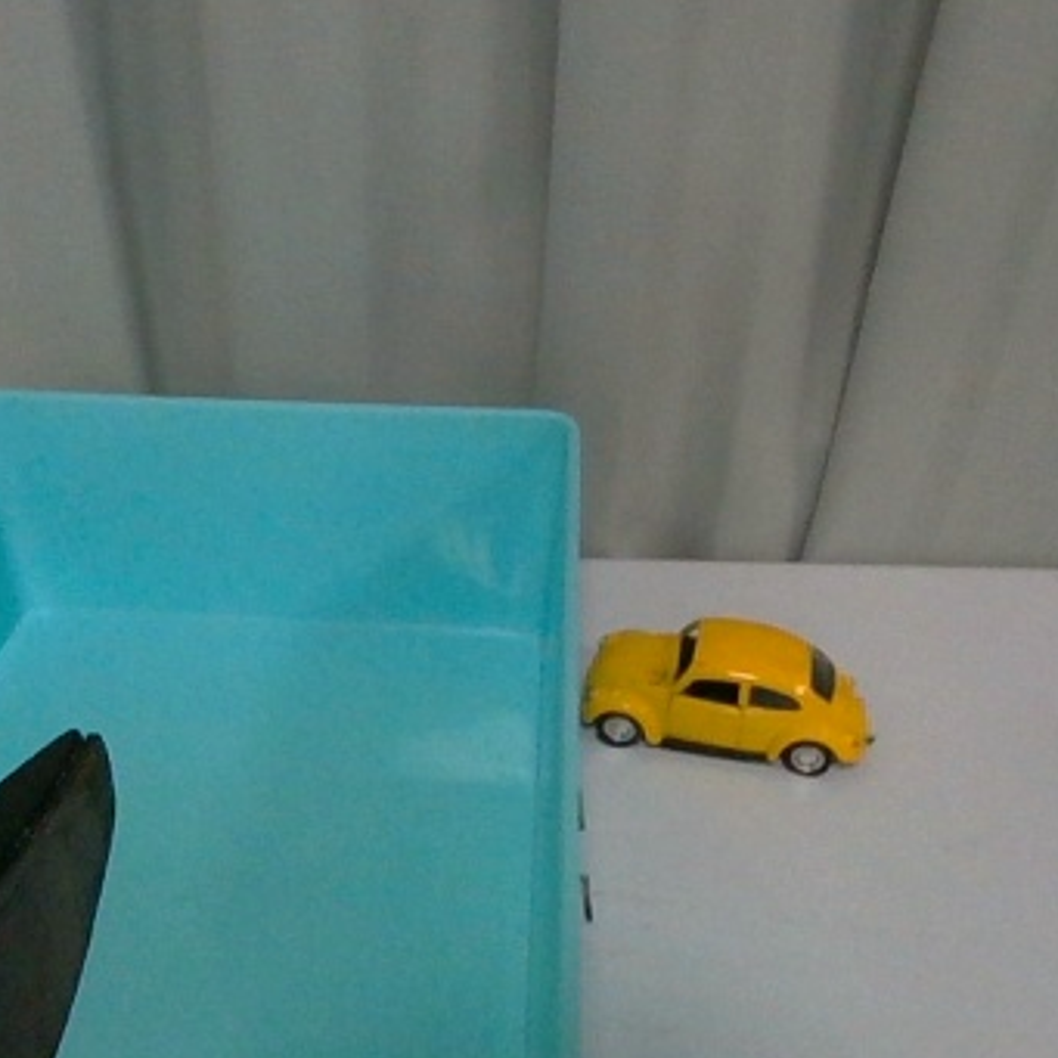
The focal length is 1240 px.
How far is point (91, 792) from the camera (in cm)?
9.7
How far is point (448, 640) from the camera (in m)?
0.51
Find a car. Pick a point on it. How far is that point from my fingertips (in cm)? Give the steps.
Where the fingertips would meet: at (588, 741), depth ~ 10.2 cm
Car: at (733, 687), depth ~ 44.3 cm
Ahead = object depth - fingertip depth = 44.3 - 10.2 = 34.1 cm
Right of the fingertips ~ 8.2 cm
Down from the fingertips ~ 5.3 cm
Straight-line distance = sqrt(ahead**2 + right**2 + down**2) = sqrt(34.1**2 + 8.2**2 + 5.3**2) = 35.5 cm
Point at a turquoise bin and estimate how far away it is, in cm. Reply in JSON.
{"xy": [305, 609], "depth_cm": 52.0}
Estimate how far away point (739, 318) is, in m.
0.50
